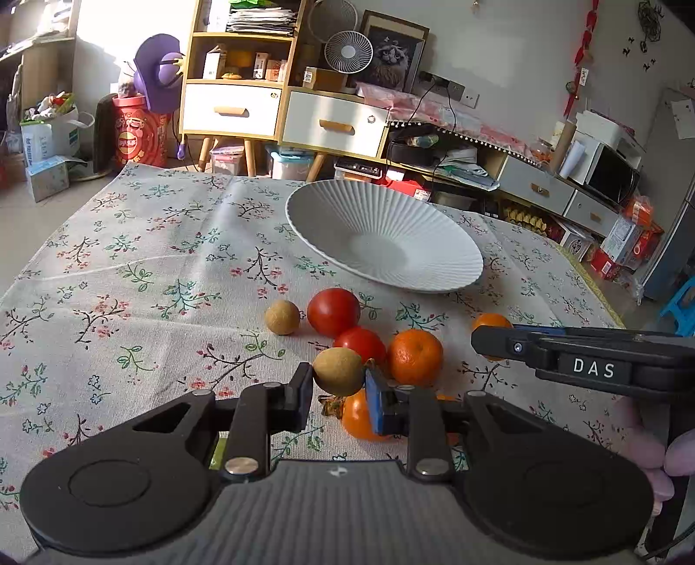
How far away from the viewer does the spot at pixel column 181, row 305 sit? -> 228 mm.
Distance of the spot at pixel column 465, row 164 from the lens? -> 1136 mm.
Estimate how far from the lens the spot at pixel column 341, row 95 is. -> 940 mm.
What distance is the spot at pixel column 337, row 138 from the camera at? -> 1046 mm.
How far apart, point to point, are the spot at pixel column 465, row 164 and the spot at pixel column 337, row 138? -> 516 mm.
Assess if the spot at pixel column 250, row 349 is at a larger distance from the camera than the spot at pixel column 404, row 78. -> Nope.
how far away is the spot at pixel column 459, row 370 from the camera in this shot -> 235 mm.
